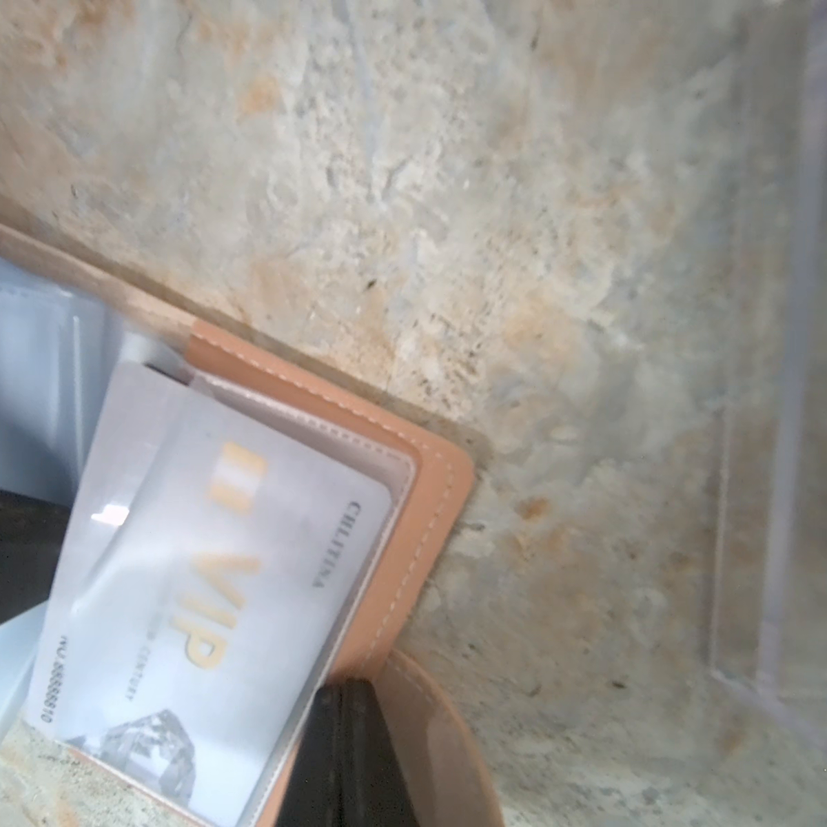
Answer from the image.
(1) Does shifting the gripper rightward move it away from the open tan leather card holder at pixel column 426, row 515?
A: Yes
B: No
Solution: B
(2) In the frame, is the pale plastic VIP credit card at pixel column 219, row 587 to the right or to the left of the open tan leather card holder at pixel column 426, row 515?
A: left
B: right
Solution: A
(3) So if the arm pushes the gripper 30mm forward, do the fingertips end up past the open tan leather card holder at pixel column 426, row 515 or not?
A: No
B: Yes
Solution: B
